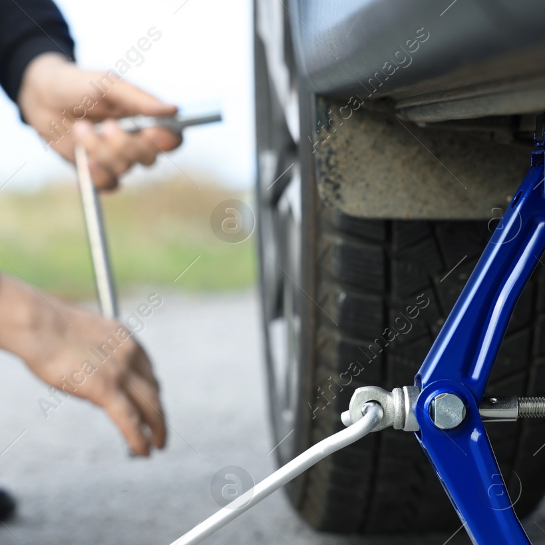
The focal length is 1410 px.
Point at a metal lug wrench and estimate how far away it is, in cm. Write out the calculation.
Pixel: (96, 211)
Edges: (100, 311), (151, 117)
Apparent span = sqrt((151 - 100)^2 + (311 - 117)^2) = 201 px
True span ≈ 25.0 cm
Depth = focal length * true span / apparent span = 1410 * 25.0 / 201 = 175.4 cm
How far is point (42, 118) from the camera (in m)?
1.931
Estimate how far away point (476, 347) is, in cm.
136.7
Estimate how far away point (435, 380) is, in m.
1.352
